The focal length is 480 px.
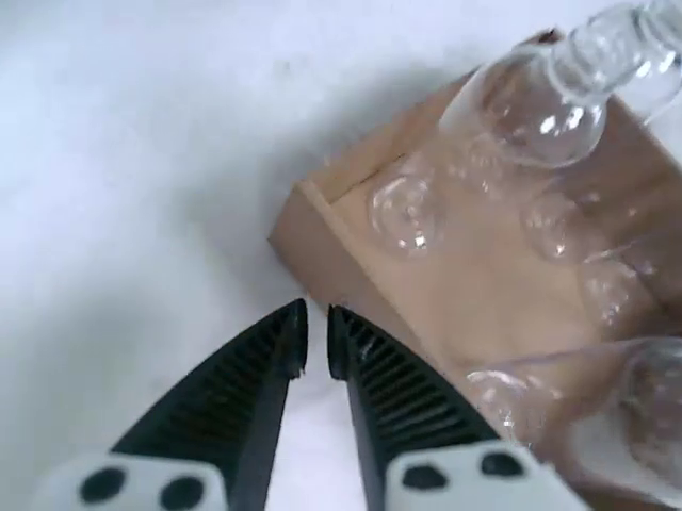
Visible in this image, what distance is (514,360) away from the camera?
0.224m

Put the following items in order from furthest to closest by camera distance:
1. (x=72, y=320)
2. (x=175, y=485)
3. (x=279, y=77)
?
(x=279, y=77) > (x=72, y=320) > (x=175, y=485)

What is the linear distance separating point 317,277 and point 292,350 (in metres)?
0.070

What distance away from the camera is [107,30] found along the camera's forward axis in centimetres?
21.4

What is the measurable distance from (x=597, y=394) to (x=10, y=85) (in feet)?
0.946

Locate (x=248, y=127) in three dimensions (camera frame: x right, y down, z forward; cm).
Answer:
(-4.7, -5.9, 22.0)

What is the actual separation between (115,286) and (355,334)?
0.104 meters

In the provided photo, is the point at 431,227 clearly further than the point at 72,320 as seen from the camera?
Yes

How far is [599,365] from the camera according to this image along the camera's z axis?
0.772ft

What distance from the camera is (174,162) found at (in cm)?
20.2

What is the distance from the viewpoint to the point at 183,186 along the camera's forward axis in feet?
0.655

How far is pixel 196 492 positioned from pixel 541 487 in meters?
0.052

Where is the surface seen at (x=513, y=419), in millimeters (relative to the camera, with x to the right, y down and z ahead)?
(71, 72, 211)

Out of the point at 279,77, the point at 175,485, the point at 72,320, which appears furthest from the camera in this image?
the point at 279,77

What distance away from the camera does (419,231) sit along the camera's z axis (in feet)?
0.763

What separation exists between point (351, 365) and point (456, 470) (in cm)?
3.9

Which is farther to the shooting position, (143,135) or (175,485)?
(143,135)

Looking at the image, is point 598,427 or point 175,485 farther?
point 598,427

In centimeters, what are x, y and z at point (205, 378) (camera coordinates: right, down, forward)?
(-3.1, 2.6, 10.1)

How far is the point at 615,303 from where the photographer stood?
9.84 inches

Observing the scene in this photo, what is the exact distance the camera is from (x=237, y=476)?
0.252 ft

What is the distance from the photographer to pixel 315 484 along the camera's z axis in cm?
17.5

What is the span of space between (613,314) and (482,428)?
0.634 feet
